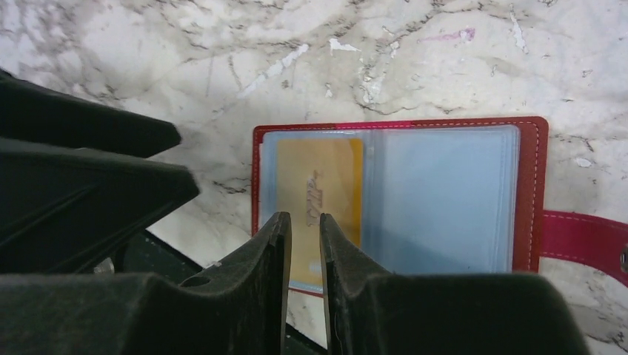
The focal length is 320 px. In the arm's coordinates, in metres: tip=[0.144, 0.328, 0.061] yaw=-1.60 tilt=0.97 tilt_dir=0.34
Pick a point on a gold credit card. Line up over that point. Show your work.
Gold credit card: at (318, 174)
Spot straight below the gripper: (342, 211)
Error right in the picture ≈ -0.012 m
Error up in the picture ≈ 0.023 m
Picture right, in the arm's axes = (cos(yaw), sin(yaw)) = (cos(-1.60), sin(-1.60)) = (-0.029, -1.000)
Picture up, in the arm's axes = (-sin(yaw), cos(yaw)) = (1.000, -0.029)
Move = error right · picture right + error up · picture up = -0.012 · (-0.029, -1.000) + 0.023 · (1.000, -0.029) = (0.023, 0.011) m
Target = tip + move = (0.144, 0.328) + (0.023, 0.011) = (0.167, 0.339) m
Distance to move = √(0.023² + 0.011²) = 0.025 m
Already lined up (within 0.02 m)? 0.025 ≥ 0.02, so no
